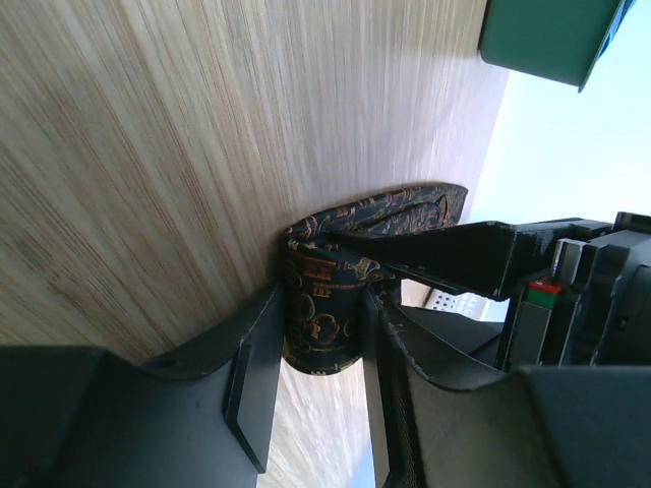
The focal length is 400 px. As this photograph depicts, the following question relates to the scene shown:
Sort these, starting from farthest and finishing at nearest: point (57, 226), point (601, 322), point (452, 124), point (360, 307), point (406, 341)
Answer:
point (452, 124) > point (360, 307) > point (601, 322) > point (406, 341) > point (57, 226)

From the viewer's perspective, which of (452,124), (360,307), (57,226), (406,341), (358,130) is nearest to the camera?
(57,226)

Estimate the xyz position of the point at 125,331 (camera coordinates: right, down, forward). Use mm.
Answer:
(-46, 20, 91)

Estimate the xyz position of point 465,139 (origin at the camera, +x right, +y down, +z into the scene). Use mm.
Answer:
(148, -111, 425)

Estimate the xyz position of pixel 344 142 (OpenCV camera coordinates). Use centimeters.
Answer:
(0.7, -4.0, 16.0)

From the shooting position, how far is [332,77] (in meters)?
0.133

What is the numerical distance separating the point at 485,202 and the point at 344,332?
772 mm

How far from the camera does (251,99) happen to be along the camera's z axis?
0.101 metres

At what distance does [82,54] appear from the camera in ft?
0.204

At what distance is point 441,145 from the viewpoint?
1.082ft

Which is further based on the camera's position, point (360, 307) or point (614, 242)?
point (360, 307)

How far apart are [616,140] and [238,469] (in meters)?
0.733

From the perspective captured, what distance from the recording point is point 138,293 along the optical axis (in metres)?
0.091

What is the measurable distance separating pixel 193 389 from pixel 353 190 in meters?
0.148

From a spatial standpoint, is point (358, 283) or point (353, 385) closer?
point (358, 283)

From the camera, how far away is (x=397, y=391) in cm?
7.6

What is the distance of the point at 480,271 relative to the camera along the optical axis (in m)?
0.118

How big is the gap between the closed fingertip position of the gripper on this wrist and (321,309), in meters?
0.018

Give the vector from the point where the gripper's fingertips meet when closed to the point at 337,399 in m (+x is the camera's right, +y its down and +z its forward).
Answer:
(0.011, 0.107, 0.169)

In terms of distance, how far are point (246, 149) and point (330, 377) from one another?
0.206 metres

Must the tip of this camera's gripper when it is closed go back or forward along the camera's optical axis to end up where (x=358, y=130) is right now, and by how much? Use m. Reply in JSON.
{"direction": "forward", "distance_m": 0.019}

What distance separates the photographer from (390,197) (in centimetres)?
21.9

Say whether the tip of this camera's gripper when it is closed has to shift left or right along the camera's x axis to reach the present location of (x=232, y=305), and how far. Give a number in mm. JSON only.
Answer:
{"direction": "left", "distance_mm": 28}

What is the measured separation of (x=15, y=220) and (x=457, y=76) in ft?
0.982

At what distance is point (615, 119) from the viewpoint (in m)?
0.589

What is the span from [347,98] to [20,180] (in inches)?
4.44

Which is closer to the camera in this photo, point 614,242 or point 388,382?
point 388,382
